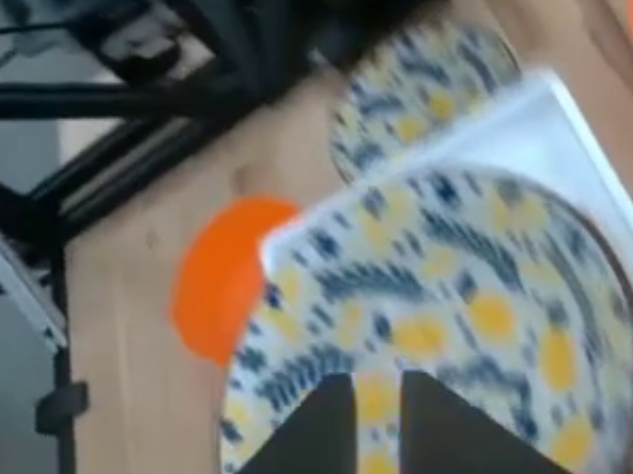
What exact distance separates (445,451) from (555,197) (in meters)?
0.108

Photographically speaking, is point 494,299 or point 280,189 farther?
point 280,189

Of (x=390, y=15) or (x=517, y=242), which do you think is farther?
(x=390, y=15)

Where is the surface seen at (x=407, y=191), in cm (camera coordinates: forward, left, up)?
(19.8, -2.6, 1.3)

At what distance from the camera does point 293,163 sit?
52.7 cm

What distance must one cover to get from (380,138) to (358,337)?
0.824 ft

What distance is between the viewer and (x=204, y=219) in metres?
0.556

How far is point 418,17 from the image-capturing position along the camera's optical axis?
1.682 ft

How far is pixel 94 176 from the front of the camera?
64.5cm

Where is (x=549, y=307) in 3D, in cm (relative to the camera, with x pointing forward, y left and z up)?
(18.7, -6.4, -2.0)

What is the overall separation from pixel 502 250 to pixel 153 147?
46.6 cm

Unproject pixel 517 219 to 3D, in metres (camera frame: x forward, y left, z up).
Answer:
(0.182, -0.053, 0.004)

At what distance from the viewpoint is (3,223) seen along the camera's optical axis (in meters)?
0.606

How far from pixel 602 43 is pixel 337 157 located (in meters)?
0.176

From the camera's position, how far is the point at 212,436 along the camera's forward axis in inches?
18.33

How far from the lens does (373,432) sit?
20.8cm

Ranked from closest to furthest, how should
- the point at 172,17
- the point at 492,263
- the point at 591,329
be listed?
the point at 591,329
the point at 492,263
the point at 172,17

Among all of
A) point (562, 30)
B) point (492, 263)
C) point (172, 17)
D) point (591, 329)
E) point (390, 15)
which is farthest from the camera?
point (390, 15)

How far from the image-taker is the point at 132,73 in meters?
0.360

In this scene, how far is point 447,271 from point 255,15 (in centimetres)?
14.9

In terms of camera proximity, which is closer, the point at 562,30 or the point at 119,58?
the point at 119,58

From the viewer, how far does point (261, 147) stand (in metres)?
0.554

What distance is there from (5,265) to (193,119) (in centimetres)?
20.5
